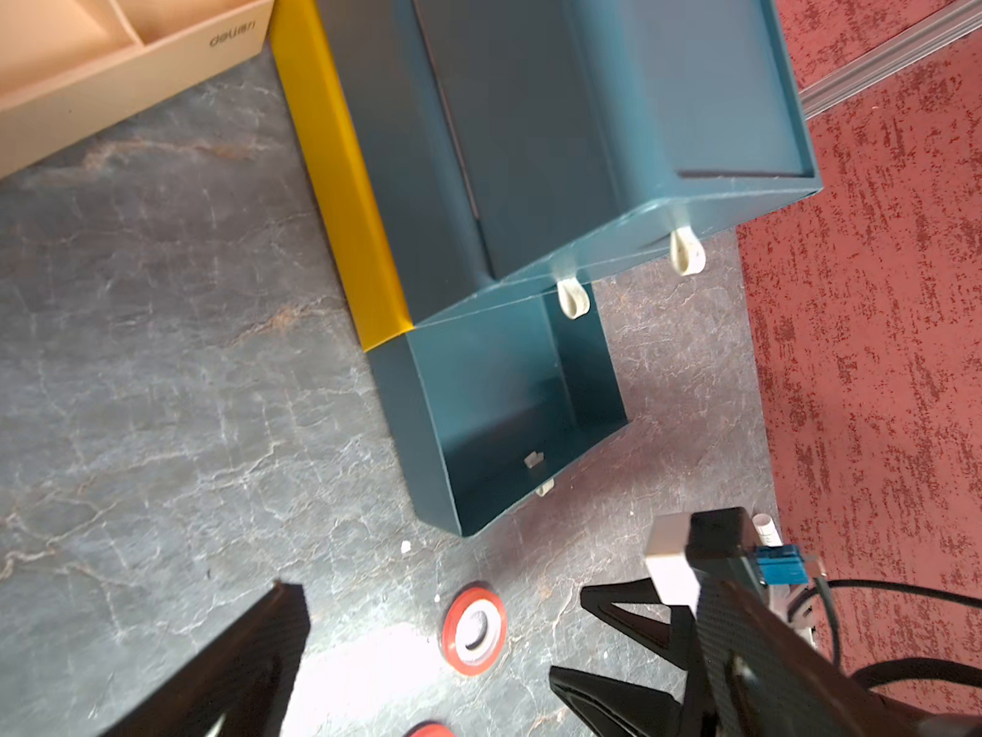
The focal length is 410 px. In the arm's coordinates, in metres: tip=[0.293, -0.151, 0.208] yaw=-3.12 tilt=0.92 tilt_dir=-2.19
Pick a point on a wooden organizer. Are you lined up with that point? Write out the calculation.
Wooden organizer: at (35, 72)
Going straight down, the gripper lands at: (297, 518)
Gap right in the image ≈ -0.134 m
Gap up in the image ≈ 0.187 m
Image right, in the arm's axes = (cos(yaw), sin(yaw)) = (cos(-3.12), sin(-3.12)) = (-1.000, -0.022)
Image up, in the arm's axes = (-sin(yaw), cos(yaw)) = (0.022, -1.000)
Move = gap right · image right + gap up · image up = -0.134 · (-1.000, -0.022) + 0.187 · (0.022, -1.000) = (0.138, -0.184) m
Goal = tip + move = (0.293, -0.151) + (0.138, -0.184) = (0.431, -0.335) m
Length of the move = √(0.138² + (-0.184)²) = 0.230 m
Lined up (within 0.02 m)? 0.230 ≥ 0.02, so no
